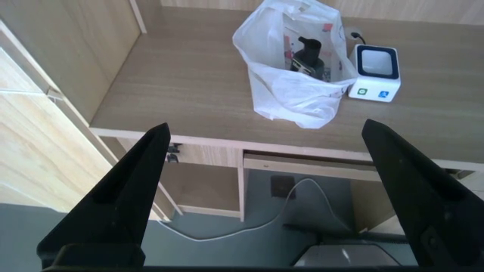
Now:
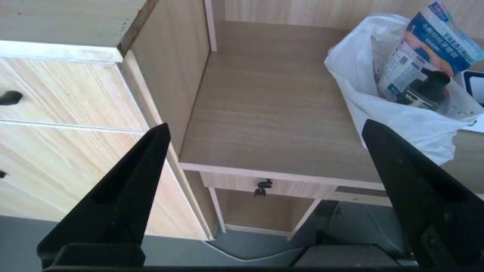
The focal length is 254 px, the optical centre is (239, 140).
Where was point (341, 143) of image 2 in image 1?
[242, 110]
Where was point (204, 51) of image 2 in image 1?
[131, 32]
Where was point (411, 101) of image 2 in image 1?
[297, 69]
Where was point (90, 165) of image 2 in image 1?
[10, 132]
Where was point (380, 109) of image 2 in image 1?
[266, 75]
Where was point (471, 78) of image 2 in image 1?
[363, 52]
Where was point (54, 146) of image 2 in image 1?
out of view
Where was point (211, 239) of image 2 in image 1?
[167, 220]
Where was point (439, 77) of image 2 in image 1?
[312, 44]
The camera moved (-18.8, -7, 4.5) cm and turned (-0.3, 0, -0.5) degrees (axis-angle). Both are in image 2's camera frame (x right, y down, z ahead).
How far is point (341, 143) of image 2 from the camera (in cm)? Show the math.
In image 1: (242, 110)
Lens distortion: small
With the camera's turn undone = (242, 110) rotated by (0.3, 0, 0.5) degrees = (242, 109)
Shift in x = 242 - 341 = -99 px
Pixels from centre = 242 - 239 = 3 px
Depth = (focal length * move right - pixels from centre * move ahead) / shift = (254 * (-18.8) - 3 * 4.5) / (-99) = (-4775.2 - 13.5) / (-99) = -4788.7 / (-99) = 48.4 cm
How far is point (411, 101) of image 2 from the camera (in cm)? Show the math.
In image 1: (297, 69)
Lens distortion: small
With the camera's turn undone = (297, 69) rotated by (0.3, 0, 0.5) degrees = (298, 68)
Shift in x = 298 - 411 = -113 px
Pixels from centre = 298 - 239 = 59 px
Depth = (focal length * move right - pixels from centre * move ahead) / shift = (254 * (-18.8) - 59 * 4.5) / (-113) = (-4775.2 - 265.5) / (-113) = -5040.7 / (-113) = 44.6 cm
